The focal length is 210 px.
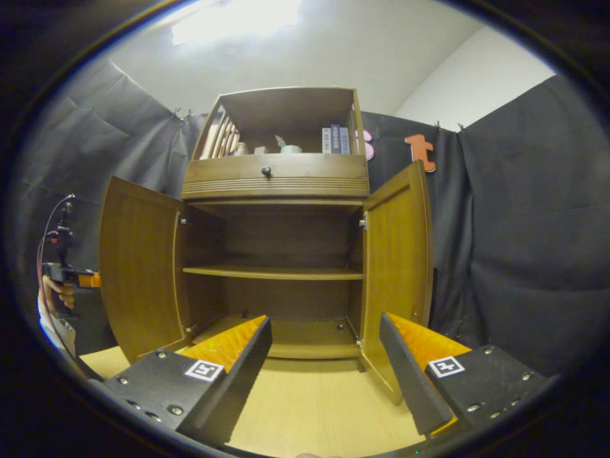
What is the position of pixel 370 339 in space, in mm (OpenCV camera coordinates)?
(165, 329, 446)

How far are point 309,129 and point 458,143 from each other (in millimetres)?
1070

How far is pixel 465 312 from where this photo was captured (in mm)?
822

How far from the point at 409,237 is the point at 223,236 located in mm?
771

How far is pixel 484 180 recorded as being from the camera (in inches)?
32.29

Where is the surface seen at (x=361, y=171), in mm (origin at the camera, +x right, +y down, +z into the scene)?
(161, -189, 558)

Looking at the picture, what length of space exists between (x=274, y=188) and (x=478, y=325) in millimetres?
1247

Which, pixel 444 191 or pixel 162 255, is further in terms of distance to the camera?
pixel 444 191

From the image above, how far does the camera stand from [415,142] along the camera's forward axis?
1052mm

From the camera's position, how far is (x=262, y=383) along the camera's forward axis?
42.2 cm

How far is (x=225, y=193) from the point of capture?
535 millimetres

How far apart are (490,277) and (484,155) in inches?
32.82

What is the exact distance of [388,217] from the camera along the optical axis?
39.2 centimetres

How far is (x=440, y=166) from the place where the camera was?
39.46 inches

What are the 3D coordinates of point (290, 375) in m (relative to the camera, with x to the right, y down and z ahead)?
(-0.057, 0.502, 0.472)

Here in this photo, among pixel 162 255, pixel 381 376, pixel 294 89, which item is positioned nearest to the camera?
pixel 381 376

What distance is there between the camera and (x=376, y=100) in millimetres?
2261

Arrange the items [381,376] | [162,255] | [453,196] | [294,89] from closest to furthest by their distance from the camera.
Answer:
1. [381,376]
2. [162,255]
3. [294,89]
4. [453,196]

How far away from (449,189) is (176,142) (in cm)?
157.7

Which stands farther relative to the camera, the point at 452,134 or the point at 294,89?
the point at 452,134

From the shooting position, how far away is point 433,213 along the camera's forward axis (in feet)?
3.107

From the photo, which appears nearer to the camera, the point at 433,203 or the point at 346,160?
the point at 346,160

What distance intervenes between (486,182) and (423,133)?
1.864 ft
